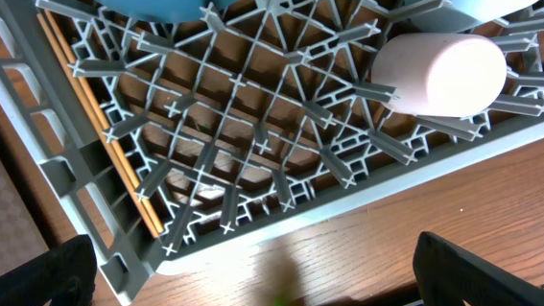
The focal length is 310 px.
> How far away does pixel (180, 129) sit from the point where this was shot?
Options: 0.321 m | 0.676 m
0.321 m
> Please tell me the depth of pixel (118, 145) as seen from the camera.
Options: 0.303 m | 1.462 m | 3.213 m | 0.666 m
0.303 m
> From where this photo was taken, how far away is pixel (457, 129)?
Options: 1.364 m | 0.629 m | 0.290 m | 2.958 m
0.290 m
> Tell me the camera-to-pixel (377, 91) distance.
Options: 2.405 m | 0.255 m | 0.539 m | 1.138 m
0.255 m
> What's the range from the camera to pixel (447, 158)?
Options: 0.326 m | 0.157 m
0.326 m
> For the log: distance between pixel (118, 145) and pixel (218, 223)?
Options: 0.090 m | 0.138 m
0.138 m
